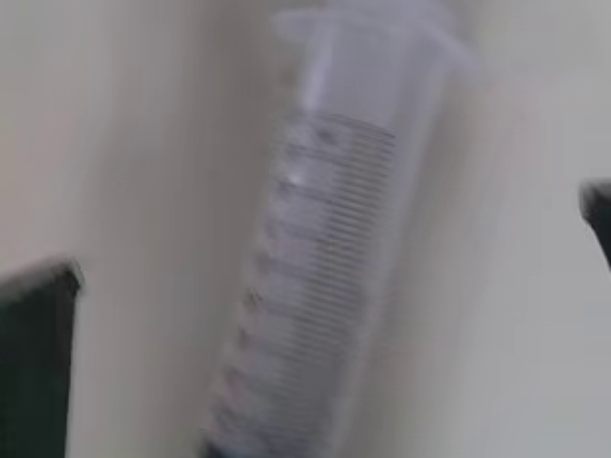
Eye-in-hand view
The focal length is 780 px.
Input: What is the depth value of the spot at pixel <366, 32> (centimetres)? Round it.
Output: 19 cm
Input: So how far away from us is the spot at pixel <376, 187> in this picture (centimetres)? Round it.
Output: 18 cm
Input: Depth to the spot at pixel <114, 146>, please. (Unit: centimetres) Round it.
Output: 21 cm
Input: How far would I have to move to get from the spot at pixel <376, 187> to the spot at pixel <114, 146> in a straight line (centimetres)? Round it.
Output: 8 cm
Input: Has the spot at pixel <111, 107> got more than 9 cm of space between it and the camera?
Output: yes
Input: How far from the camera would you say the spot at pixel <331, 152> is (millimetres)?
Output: 178 mm
